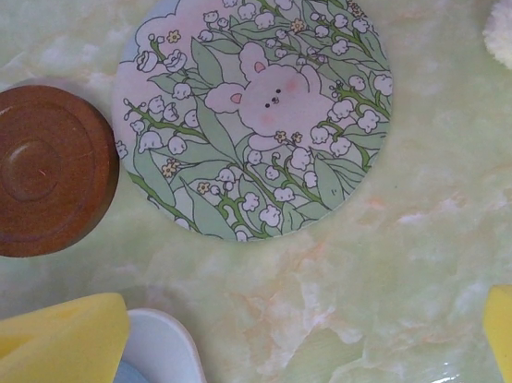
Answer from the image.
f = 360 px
**Question:** depth from camera for the brown coaster at x=58, y=151
[centimeters]
**Answer:** 22.6 centimeters.

**Question:** What planar nudge makes the fingers point straight at the floral printed coaster at x=253, y=93? [centimeters]
**Answer:** Left: 3.0 centimeters, up: 1.8 centimeters.

**Question:** How far is the brown coaster at x=58, y=151 displaced sideways from the gripper fingers? [centimeters]
**Answer:** Left: 15.4 centimeters.

**Question:** Given the gripper's current pointing direction, how far ahead of the fingertips is the floral printed coaster at x=253, y=93? [centimeters]
**Answer:** 15.6 centimeters.

